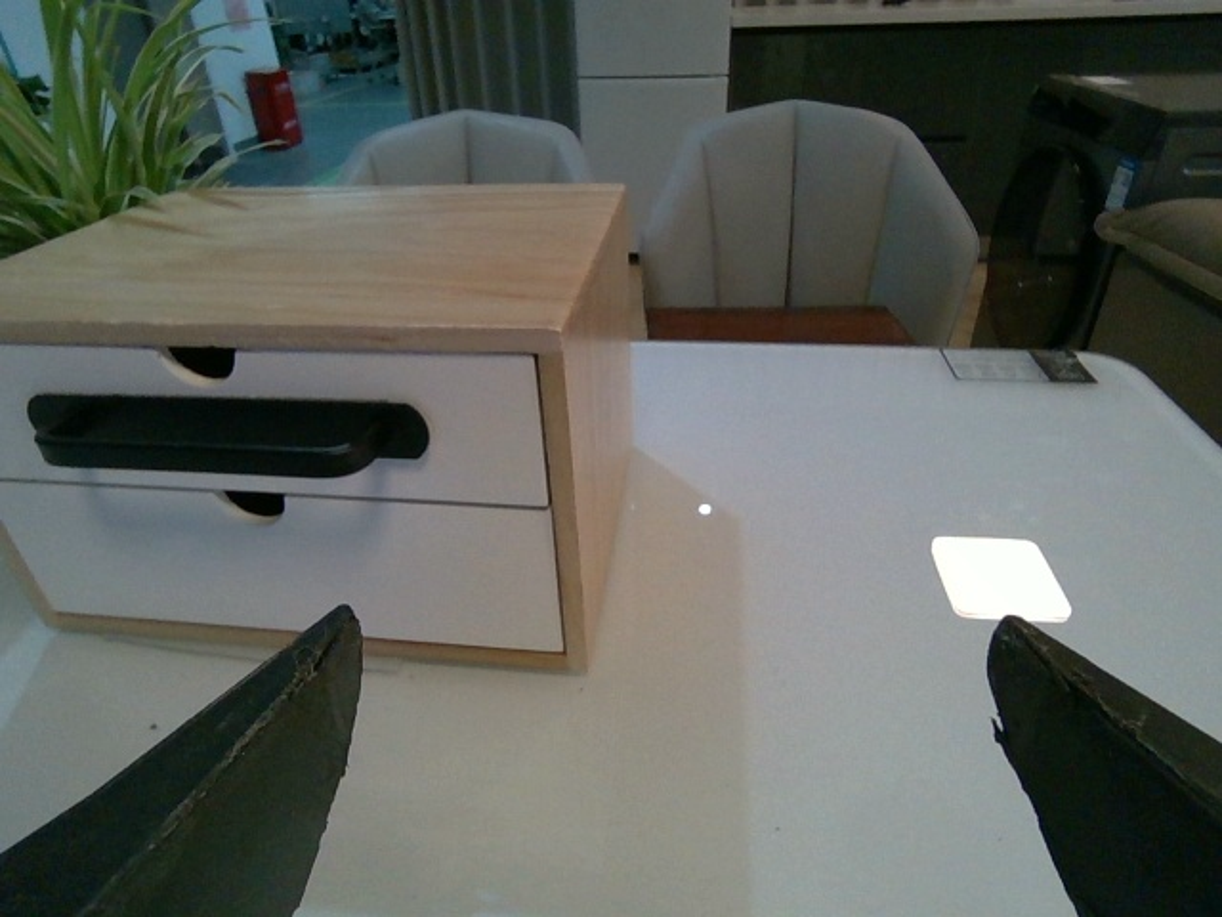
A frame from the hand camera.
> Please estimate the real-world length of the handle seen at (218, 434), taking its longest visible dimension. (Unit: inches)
7.4 in
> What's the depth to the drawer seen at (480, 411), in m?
0.344 m
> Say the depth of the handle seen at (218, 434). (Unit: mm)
344 mm
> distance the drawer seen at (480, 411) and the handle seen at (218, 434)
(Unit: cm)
12.0 cm
